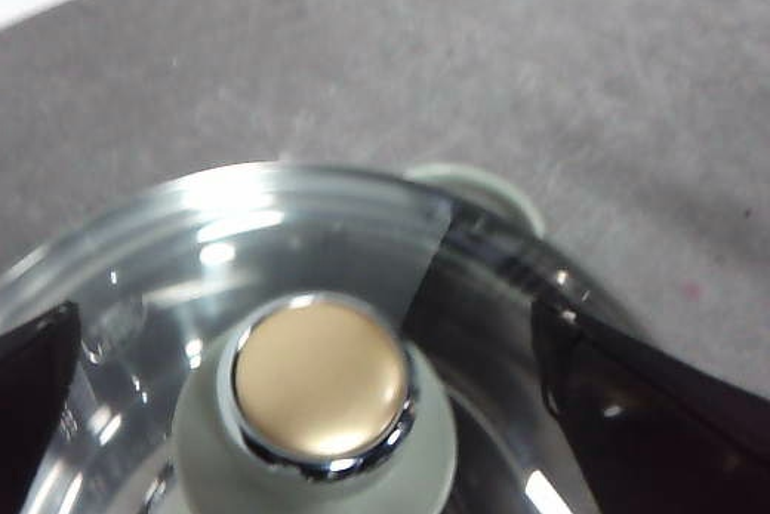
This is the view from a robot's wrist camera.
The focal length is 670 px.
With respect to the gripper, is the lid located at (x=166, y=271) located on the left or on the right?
Left
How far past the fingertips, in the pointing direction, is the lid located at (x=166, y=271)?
11.8 cm
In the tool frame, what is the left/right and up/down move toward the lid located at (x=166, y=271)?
Left by 5.5 cm, down by 5.2 cm
